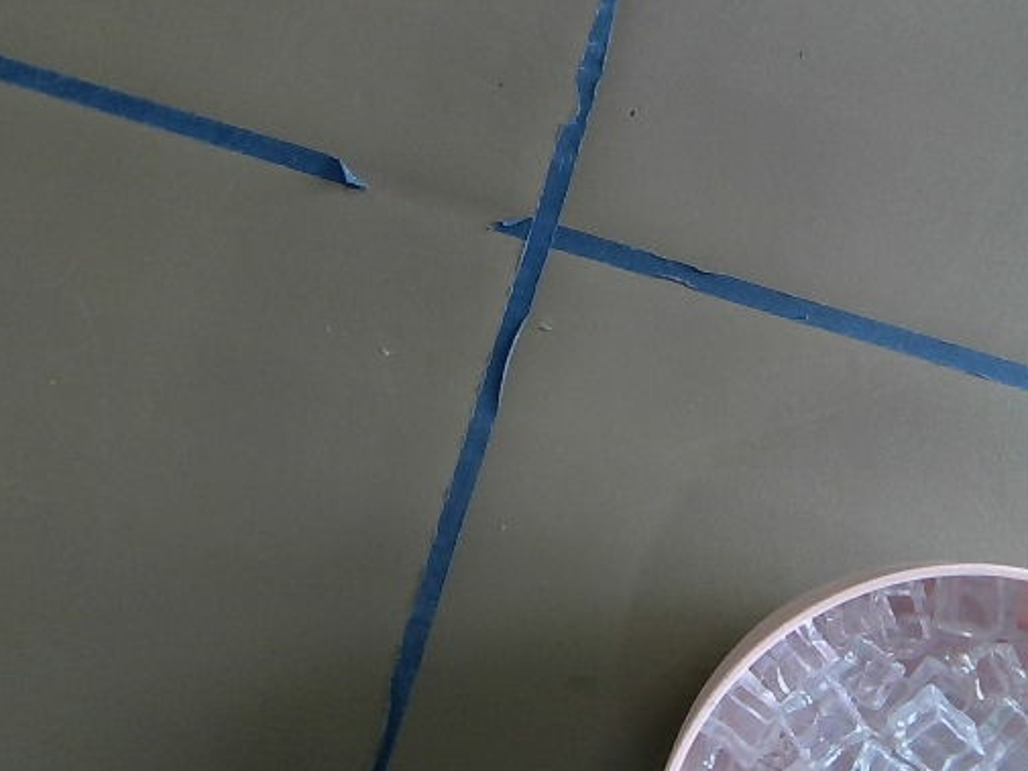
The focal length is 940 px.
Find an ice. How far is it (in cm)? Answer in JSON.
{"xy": [972, 605], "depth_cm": 33.4}
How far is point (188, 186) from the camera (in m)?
0.38
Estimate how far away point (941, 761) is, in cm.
33.4
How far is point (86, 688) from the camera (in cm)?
37.7
